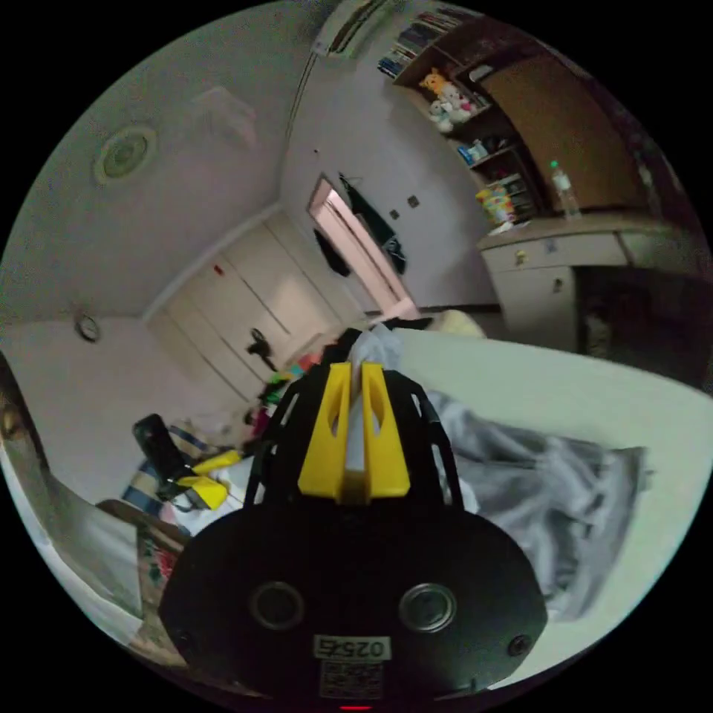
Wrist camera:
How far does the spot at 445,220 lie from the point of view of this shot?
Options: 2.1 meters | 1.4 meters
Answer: 1.4 meters
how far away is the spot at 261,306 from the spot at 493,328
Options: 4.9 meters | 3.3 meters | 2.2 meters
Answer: 3.3 meters
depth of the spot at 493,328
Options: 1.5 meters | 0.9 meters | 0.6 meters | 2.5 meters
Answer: 1.5 meters
